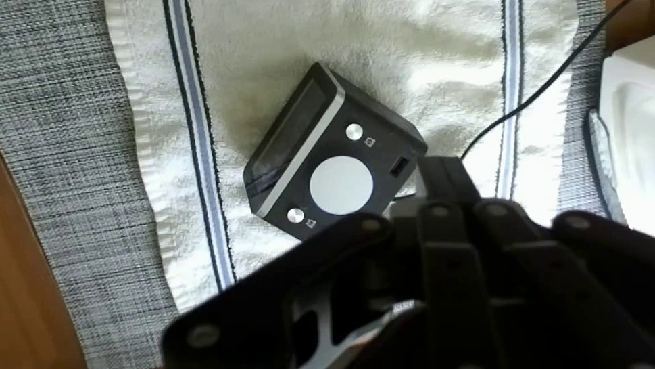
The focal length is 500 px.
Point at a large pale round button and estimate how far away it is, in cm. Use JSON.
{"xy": [341, 180], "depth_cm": 31.5}
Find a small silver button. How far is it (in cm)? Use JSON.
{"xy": [353, 131], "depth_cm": 30.3}
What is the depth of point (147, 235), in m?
0.383
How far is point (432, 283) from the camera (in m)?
0.092
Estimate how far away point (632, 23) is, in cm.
36.9
